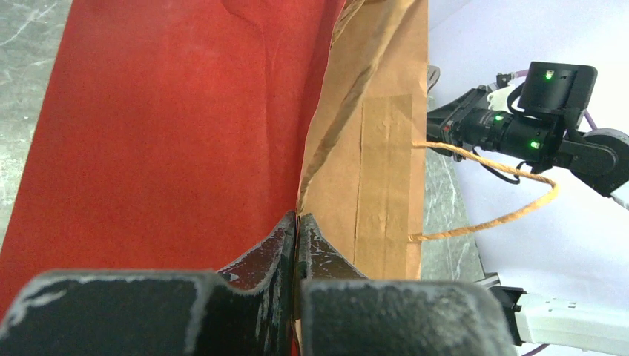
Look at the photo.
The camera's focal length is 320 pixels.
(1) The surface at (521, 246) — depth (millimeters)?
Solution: It's 745mm away.
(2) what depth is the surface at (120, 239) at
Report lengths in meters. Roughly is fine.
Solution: 0.29m, roughly.
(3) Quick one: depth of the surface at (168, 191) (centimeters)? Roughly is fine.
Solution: Roughly 31cm.
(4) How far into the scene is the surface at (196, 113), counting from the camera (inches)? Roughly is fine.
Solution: Estimated at 13in.
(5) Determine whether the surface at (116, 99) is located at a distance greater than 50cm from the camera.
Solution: no
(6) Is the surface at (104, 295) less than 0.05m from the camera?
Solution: yes
